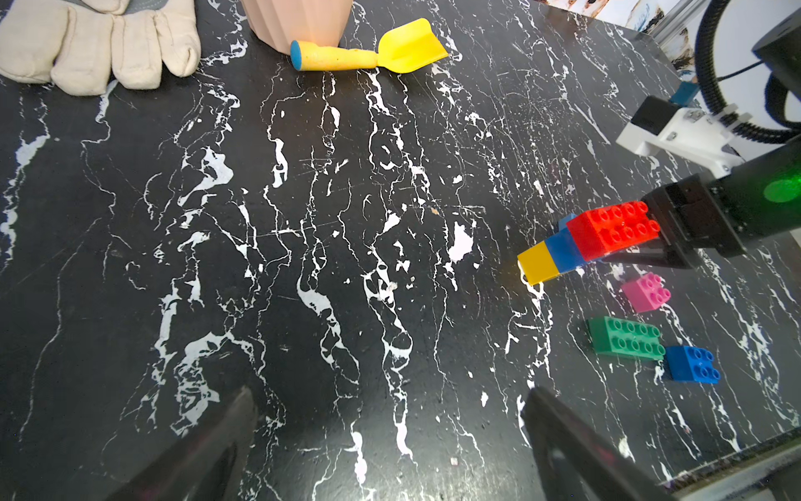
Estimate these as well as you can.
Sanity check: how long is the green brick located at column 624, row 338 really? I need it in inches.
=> 2.7 in
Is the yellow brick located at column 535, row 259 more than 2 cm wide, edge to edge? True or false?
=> true
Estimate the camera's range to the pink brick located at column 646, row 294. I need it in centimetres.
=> 30.2 cm
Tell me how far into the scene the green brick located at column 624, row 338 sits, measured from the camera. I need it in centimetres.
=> 27.2 cm
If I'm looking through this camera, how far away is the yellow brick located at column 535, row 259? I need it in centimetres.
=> 27.6 cm
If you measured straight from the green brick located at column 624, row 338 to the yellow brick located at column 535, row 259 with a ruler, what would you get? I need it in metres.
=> 0.111 m
